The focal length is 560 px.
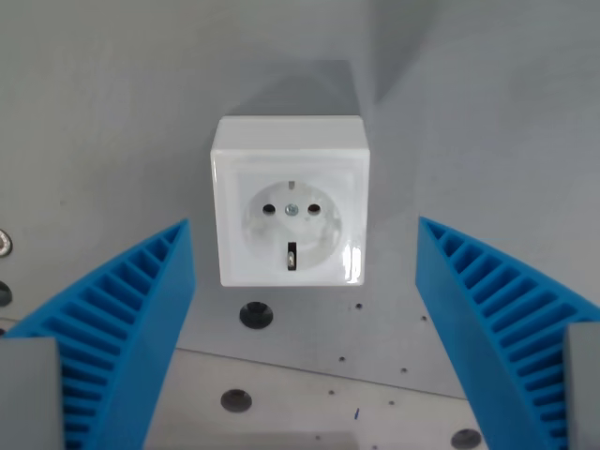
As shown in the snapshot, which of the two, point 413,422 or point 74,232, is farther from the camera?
point 413,422

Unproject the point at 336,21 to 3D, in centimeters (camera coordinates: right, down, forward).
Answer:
(1.4, -8.7, 23.6)

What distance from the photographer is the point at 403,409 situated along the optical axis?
0.335 metres

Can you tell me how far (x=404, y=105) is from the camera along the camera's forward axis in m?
0.252

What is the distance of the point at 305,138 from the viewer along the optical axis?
22.8cm

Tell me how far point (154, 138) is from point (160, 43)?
0.042m

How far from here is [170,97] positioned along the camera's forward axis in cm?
25.0

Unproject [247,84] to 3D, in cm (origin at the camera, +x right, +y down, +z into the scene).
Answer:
(-2.5, -6.4, 24.8)

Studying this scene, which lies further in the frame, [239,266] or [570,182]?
[570,182]

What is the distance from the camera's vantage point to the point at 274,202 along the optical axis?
0.236 meters

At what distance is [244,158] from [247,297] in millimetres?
105

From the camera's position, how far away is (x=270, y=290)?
29.7 cm

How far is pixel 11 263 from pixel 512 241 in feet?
0.826

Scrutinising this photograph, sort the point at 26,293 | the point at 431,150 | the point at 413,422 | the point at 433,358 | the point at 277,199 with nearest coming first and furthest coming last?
the point at 277,199
the point at 431,150
the point at 26,293
the point at 433,358
the point at 413,422

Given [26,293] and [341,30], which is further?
[26,293]

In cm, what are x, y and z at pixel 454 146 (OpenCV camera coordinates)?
(6.9, -3.9, 26.1)

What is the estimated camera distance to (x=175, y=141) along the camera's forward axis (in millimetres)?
259

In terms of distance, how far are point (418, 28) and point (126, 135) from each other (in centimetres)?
13.6

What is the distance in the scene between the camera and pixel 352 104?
252 millimetres

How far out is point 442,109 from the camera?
253mm

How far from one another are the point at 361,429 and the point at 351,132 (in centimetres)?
19.4

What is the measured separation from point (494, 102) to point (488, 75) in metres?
0.013

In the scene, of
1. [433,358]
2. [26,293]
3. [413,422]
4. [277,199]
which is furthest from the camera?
[413,422]
